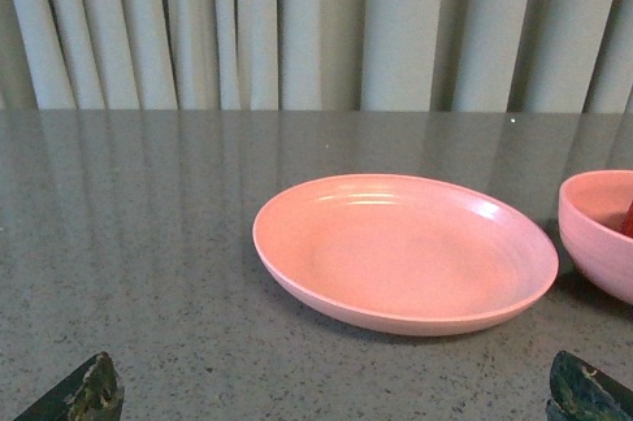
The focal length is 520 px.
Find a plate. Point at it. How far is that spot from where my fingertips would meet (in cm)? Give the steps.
Where the fingertips would meet: at (322, 359), depth ≈ 10.2 cm
Plate: at (407, 250), depth ≈ 37.0 cm
Ahead = object depth − fingertip depth = 37.0 − 10.2 = 26.8 cm
Right of the fingertips ≈ 8.4 cm
Down from the fingertips ≈ -2.2 cm
Distance = √(ahead² + right² + down²) = √(26.8² + 8.4² + (-2.2)²) = 28.2 cm
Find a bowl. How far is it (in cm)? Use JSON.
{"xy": [628, 274], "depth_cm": 28.5}
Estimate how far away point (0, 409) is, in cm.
24.4
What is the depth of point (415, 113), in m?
0.70
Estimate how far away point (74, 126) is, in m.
0.64
